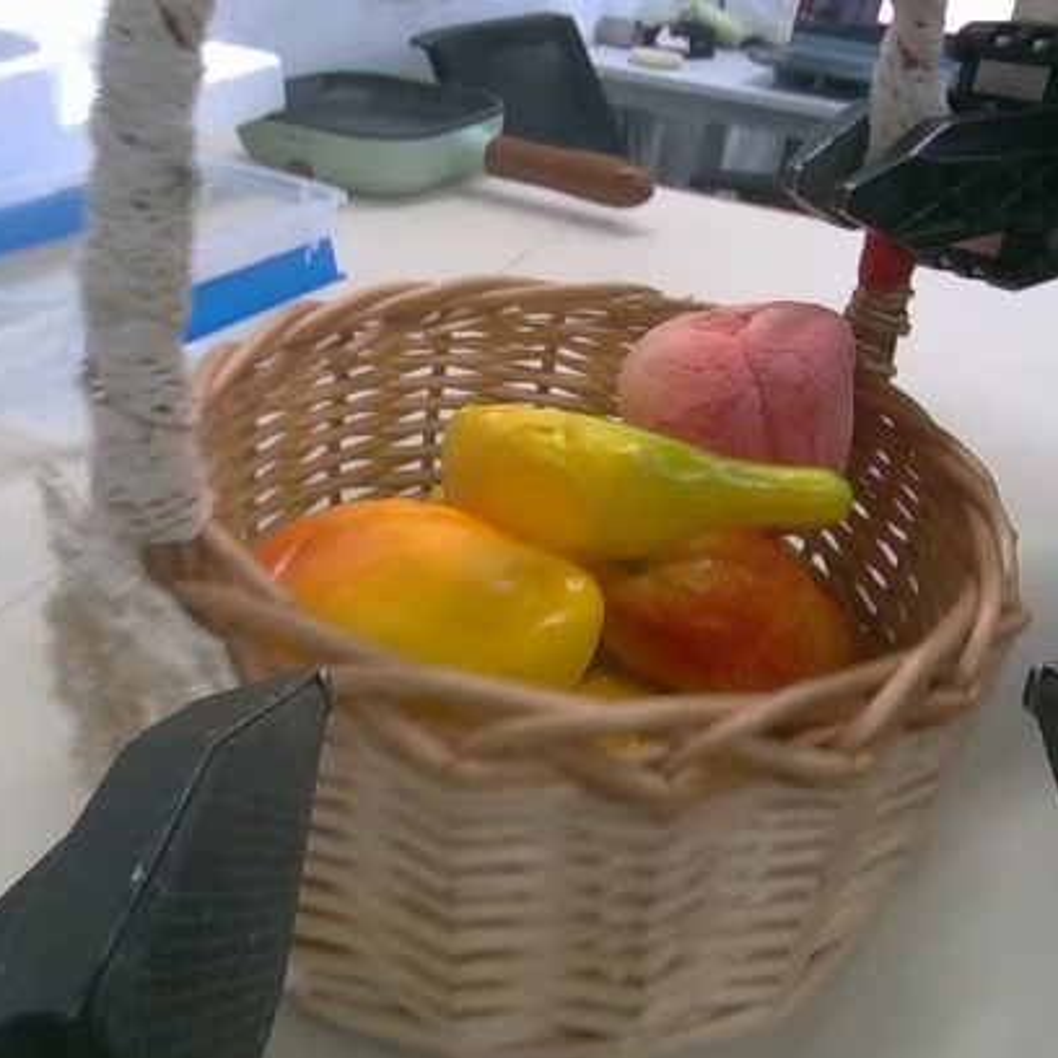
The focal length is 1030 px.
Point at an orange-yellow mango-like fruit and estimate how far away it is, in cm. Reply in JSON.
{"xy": [423, 584], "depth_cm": 20.4}
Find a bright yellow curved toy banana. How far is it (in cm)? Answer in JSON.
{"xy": [621, 481], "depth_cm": 21.6}
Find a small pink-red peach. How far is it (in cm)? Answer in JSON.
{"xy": [740, 379], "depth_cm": 25.1}
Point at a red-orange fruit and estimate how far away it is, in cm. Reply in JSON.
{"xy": [729, 610], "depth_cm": 23.9}
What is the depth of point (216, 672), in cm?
16.0
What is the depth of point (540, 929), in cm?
18.6
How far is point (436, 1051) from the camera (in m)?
0.21
